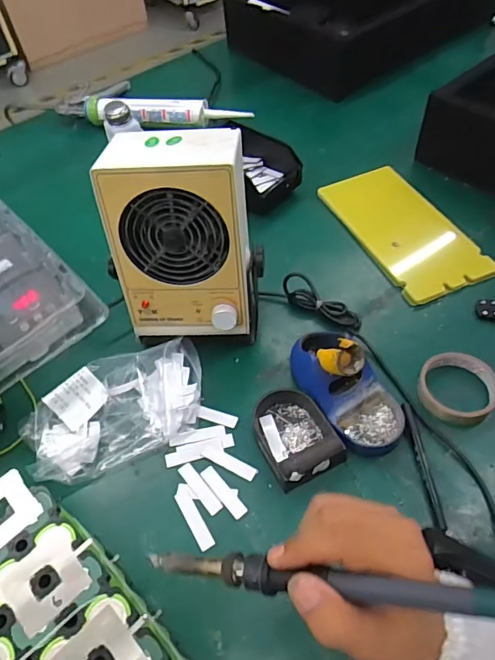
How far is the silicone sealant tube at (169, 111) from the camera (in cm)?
93.9
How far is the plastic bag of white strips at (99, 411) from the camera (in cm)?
56.5
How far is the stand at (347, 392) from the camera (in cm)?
54.2
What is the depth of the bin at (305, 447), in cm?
53.8
